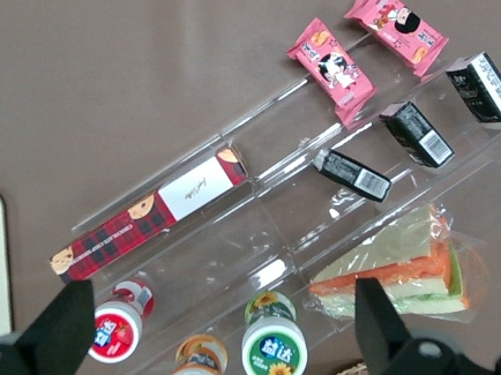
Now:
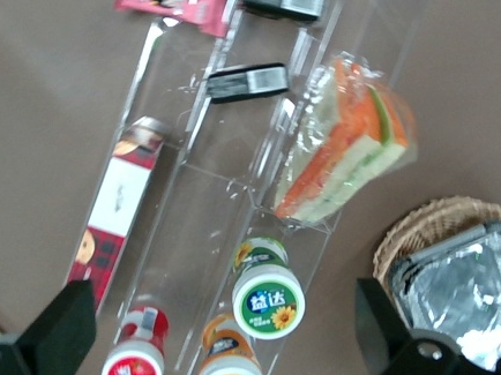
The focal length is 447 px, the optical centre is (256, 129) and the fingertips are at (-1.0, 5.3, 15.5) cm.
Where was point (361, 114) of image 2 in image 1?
[443, 261]
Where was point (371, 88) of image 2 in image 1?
[450, 244]
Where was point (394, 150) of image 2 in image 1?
[454, 304]
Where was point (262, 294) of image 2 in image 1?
[277, 343]
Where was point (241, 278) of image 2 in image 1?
[267, 319]
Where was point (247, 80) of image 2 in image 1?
[358, 174]
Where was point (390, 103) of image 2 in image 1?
[464, 266]
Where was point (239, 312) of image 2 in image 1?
[250, 344]
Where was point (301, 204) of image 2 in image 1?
[339, 294]
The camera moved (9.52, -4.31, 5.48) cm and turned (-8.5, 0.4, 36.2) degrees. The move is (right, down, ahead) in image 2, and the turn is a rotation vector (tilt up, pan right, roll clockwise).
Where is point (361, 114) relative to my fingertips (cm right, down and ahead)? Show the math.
Same point in image 1: (443, 261)
Lens distortion: small
Without the rotation = (443, 261) rotated by (8.5, -0.4, -36.2) degrees = (458, 64)
Disparity in x = 458 − 361 = 97 px
Pixels from centre = 458 − 256 = 202 px
Depth = (focal length × move right − pixels from centre × move ahead) / disparity = (447 × 9.52 − 202 × 5.48) / 97 = (4255.44 − 1106.96) / 97 = 3148.48 / 97 = 32.5 cm
Right of the camera = (x − centre x) × depth / focal length = (361 − 256) × 32.5 / 447 = 7.6 cm
Down from the camera = (y − centre y) × depth / focal length = (114 − 129) × 32.5 / 447 = -1.1 cm
From the fingertips = (right, down, depth) − fingertips = (7.6, -1.1, 32.5) − (-1.0, 5.3, 15.5) = (8.6, -6.4, 17.0) cm
Between the fingers? no
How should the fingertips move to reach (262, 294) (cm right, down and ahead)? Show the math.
Same point in image 1: (277, 343)
Lens distortion: small
Without the rotation = (277, 343) rotated by (8.5, -0.4, -36.2) degrees = (369, 221)
Disparity in x = 369 − 262 = 107 px
Pixels from centre = 369 − 256 = 113 px
Depth = (focal length × move right − pixels from centre × move ahead) / disparity = (447 × 9.52 − 113 × 5.48) / 107 = (4255.44 − 619.24) / 107 = 3636.2 / 107 = 34.0 cm
Right of the camera = (x − centre x) × depth / focal length = (262 − 256) × 34.0 / 447 = 0.5 cm
Down from the camera = (y − centre y) × depth / focal length = (294 − 129) × 34.0 / 447 = 12.6 cm
From the fingertips = (right, down, depth) − fingertips = (0.5, 12.6, 34.0) − (-1.0, 5.3, 15.5) = (1.5, 7.3, 18.5) cm
Between the fingers? no
